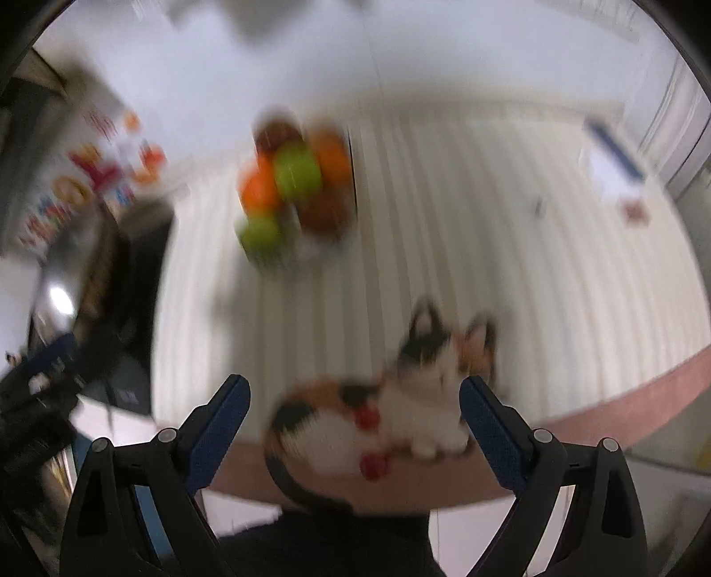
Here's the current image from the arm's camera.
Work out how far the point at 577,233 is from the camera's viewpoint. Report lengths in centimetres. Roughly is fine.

About 27 centimetres from the camera.

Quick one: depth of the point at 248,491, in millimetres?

It's about 277 millimetres away.

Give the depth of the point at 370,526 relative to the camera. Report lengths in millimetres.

The camera is 236 millimetres from the point at 370,526.

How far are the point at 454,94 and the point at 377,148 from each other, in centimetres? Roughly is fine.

It's about 17 centimetres.

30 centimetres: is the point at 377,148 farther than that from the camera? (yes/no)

Yes.

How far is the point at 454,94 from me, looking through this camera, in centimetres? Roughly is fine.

Estimated at 34 centimetres.

